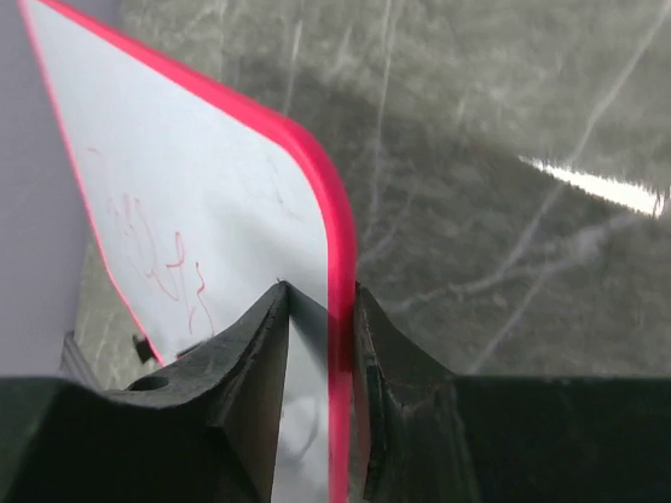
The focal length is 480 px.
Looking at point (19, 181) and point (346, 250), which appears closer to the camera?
point (346, 250)

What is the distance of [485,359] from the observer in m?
0.270

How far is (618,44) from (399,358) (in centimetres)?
21.6

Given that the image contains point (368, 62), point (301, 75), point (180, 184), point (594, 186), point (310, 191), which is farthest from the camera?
point (301, 75)

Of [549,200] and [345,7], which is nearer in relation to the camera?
[549,200]

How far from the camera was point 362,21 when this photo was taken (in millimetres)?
340

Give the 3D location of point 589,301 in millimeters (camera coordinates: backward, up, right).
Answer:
(-230, -24, 123)

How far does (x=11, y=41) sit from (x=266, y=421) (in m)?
0.788

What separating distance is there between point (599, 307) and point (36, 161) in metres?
0.793

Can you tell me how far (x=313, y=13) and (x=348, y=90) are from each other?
83 mm

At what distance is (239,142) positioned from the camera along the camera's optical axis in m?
0.139

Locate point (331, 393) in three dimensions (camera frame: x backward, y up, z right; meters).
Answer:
(-0.146, -0.043, -0.001)

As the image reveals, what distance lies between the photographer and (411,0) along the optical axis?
308 mm

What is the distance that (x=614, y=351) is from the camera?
8.73 inches

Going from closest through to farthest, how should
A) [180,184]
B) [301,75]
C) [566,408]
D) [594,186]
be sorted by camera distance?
[566,408] → [180,184] → [594,186] → [301,75]

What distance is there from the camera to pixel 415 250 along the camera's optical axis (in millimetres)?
305

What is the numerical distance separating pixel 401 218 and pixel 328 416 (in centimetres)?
18.2

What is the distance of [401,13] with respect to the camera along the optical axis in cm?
31.4

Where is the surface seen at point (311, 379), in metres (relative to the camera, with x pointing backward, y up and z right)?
(-0.157, -0.042, -0.008)

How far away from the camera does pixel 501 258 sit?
263 mm

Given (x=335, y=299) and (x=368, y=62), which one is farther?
(x=368, y=62)

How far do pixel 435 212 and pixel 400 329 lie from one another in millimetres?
80

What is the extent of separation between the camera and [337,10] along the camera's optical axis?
14.12 inches
